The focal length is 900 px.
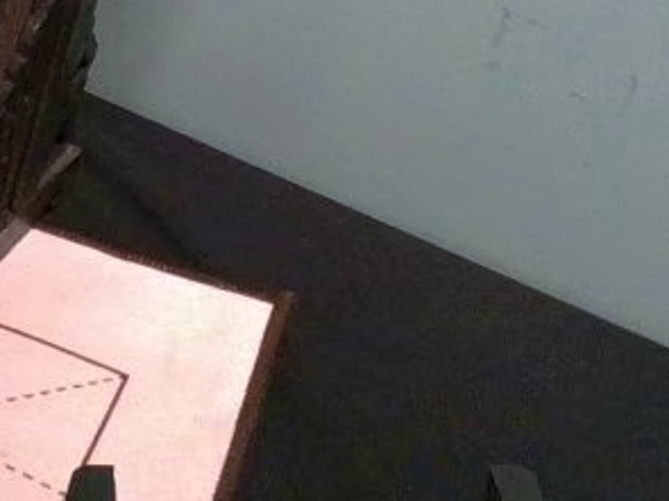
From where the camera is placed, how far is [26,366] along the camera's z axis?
0.27 metres

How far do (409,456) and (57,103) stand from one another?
0.17 m

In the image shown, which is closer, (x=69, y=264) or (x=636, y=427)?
(x=69, y=264)

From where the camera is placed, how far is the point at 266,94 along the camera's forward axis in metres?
0.40

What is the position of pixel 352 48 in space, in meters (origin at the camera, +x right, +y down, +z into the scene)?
(0.007, -0.088, 0.388)

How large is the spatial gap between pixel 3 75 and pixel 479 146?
220 millimetres

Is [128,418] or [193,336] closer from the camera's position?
[128,418]

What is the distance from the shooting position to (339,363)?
0.33 metres

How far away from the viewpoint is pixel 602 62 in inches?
15.02

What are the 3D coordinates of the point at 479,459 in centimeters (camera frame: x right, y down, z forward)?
(5.1, 7.4, 32.6)

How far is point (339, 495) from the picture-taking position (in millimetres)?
285

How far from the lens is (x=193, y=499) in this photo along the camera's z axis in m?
0.26

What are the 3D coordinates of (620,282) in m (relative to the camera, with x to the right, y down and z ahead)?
(0.134, 0.015, 0.434)

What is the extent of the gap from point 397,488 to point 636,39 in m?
0.21

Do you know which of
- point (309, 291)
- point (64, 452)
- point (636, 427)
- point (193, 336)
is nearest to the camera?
point (64, 452)

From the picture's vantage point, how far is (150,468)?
0.26 metres

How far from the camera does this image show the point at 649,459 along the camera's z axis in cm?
36.9

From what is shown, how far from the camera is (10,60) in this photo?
0.24 metres

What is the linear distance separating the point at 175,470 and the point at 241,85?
0.637 feet

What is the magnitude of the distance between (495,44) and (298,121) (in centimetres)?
9.3

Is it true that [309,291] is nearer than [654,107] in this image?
Yes

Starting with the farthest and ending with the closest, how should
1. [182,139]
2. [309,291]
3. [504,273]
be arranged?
[504,273] > [182,139] > [309,291]

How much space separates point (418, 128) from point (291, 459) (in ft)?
0.58
